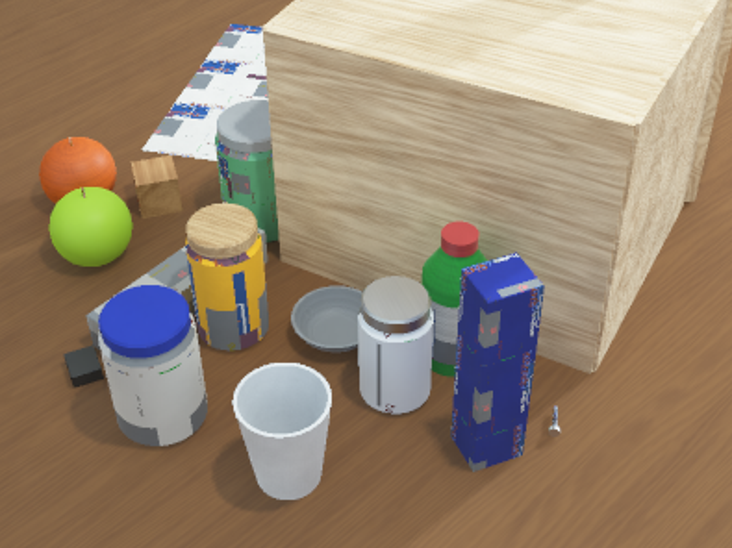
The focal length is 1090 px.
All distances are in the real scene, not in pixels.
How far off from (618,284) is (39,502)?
50.1 cm

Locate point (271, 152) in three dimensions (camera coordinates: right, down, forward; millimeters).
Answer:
(-89, -114, 1013)

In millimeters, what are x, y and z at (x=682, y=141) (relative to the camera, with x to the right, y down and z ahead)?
(281, -119, 985)

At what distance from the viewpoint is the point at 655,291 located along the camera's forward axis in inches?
40.50

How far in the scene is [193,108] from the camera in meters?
1.27

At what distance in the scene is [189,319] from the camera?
33.26 inches

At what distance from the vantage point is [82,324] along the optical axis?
100.0 centimetres

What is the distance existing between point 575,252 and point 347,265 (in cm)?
23.3

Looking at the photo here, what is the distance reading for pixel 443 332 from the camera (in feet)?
3.01

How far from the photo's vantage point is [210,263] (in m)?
0.90

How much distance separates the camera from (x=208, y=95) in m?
1.29

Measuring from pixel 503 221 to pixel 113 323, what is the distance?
32.3 cm

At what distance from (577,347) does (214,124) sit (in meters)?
0.52

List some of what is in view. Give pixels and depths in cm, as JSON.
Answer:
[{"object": "box", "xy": [495, 360], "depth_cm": 79.4}, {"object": "block", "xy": [156, 186], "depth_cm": 109.5}]

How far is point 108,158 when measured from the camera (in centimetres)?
110.5
